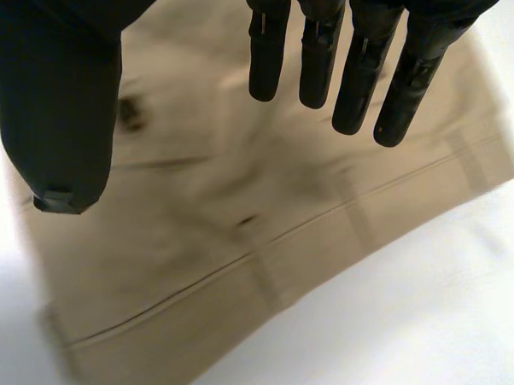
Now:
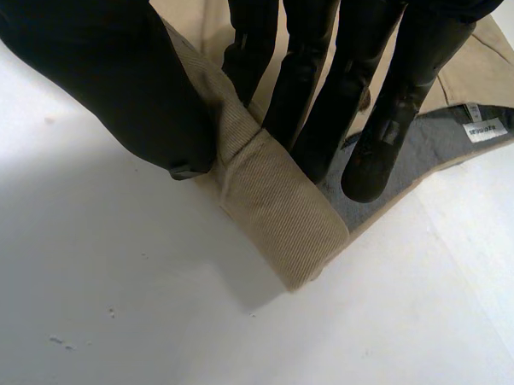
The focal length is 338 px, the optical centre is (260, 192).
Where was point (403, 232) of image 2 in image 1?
[457, 331]
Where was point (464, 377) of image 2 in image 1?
out of view
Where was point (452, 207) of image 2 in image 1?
[509, 317]
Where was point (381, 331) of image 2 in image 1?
out of view
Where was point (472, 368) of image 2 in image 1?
out of view
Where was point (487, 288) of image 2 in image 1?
out of view
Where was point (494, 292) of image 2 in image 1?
out of view
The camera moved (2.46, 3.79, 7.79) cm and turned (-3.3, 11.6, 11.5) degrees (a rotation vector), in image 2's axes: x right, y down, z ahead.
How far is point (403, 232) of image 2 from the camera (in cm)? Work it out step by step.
Match in image 1: (457, 331)
Lens distortion: small
With the camera's turn undone = (457, 331) rotated by (3.3, -11.6, -11.5) degrees = (390, 266)
Parallax in y = 266 - 232 = 34 px
Pixels from centre = 266 - 192 = 74 px
Depth = (focal length * move down - pixels from centre * move ahead) / parallax = (338 * 3.79 - 74 * 7.79) / 34 = (1281.02 - 576.46) / 34 = 704.56 / 34 = 20.7 cm
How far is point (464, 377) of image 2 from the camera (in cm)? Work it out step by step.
Match in image 1: out of view, so can't triangulate
Depth by eye: about 17.7 cm
